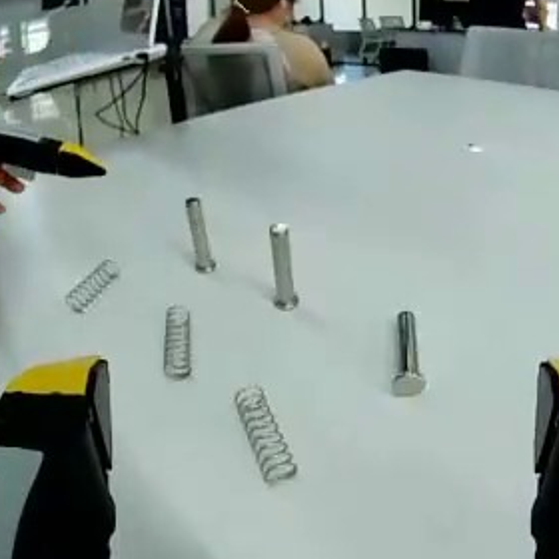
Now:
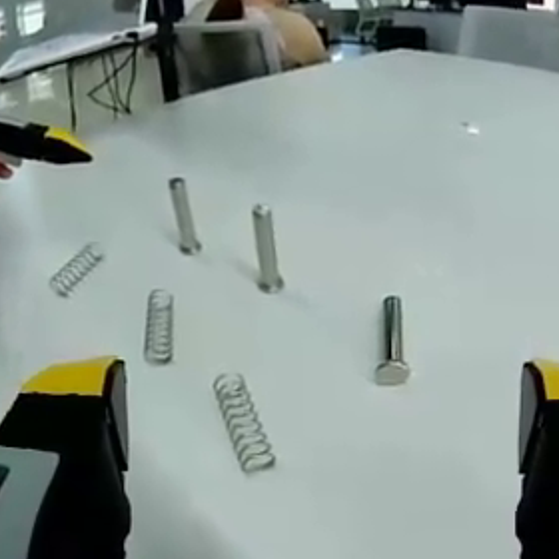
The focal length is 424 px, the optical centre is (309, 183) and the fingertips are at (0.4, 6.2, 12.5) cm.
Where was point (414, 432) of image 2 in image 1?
[430, 440]
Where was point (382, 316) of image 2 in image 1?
[397, 330]
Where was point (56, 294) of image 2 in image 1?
[72, 310]
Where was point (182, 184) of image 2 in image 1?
[198, 203]
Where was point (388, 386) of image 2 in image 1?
[404, 397]
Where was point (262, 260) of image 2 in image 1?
[278, 278]
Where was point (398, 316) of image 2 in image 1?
[412, 330]
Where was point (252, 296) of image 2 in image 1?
[268, 313]
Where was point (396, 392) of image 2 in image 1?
[411, 402]
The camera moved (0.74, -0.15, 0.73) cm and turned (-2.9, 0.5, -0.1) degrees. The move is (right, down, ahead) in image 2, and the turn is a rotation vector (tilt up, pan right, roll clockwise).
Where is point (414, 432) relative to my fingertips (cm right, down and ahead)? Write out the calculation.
Match in image 1: (430, 440)
Lens distortion: too large to triangulate
Estimated depth ≈ 16.4 cm
Right of the camera ≈ 4.7 cm
Down from the camera ≈ 11.3 cm
Offset = (right, down, depth) − fingertips = (4.7, 11.3, 16.4) − (0.4, 6.2, 12.5) = (4.3, 5.1, 3.9) cm
Between the fingers? no
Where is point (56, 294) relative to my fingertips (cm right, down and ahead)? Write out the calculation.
Match in image 1: (72, 310)
Lens distortion: too large to triangulate
Estimated depth ≈ 26.2 cm
Right of the camera ≈ -18.4 cm
Down from the camera ≈ 8.1 cm
Offset = (right, down, depth) − fingertips = (-18.4, 8.1, 26.2) − (0.4, 6.2, 12.5) = (-18.8, 1.9, 13.7) cm
Between the fingers? no
